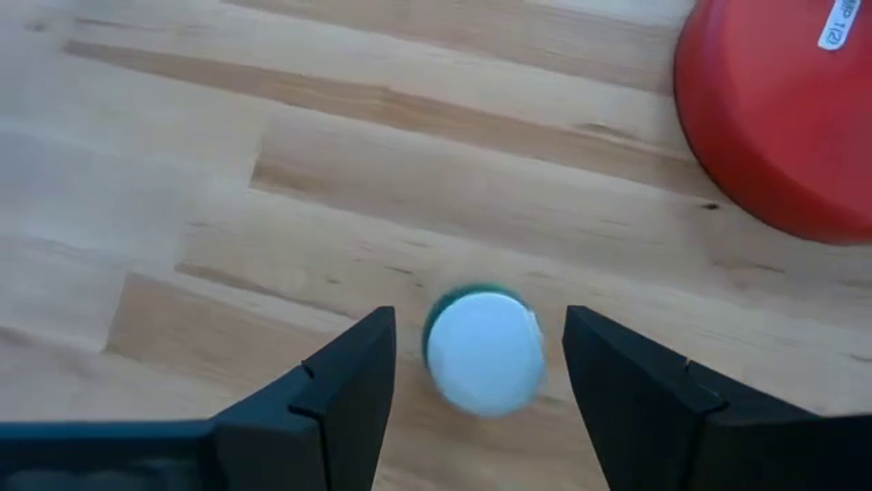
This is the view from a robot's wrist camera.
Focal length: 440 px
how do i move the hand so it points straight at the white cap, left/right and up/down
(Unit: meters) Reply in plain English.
The offset is 0.001 metres to the left and 0.003 metres down.
